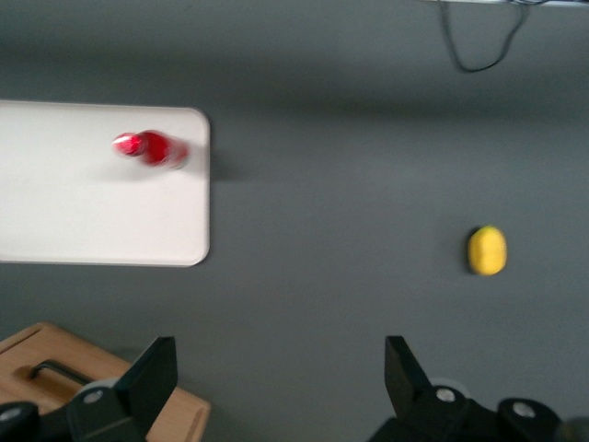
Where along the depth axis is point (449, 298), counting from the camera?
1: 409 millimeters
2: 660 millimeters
2: 660 millimeters

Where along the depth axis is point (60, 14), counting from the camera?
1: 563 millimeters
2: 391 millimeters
1: 563 millimeters

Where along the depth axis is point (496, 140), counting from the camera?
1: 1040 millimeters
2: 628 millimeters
2: 628 millimeters

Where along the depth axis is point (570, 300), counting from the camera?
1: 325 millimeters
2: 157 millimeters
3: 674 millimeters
3: 674 millimeters

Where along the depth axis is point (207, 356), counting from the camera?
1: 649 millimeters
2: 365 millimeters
1: 649 millimeters

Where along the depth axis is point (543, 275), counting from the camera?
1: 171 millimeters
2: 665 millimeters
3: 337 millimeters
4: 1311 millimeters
2: 665 millimeters

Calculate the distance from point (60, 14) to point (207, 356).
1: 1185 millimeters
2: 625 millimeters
2: 625 millimeters

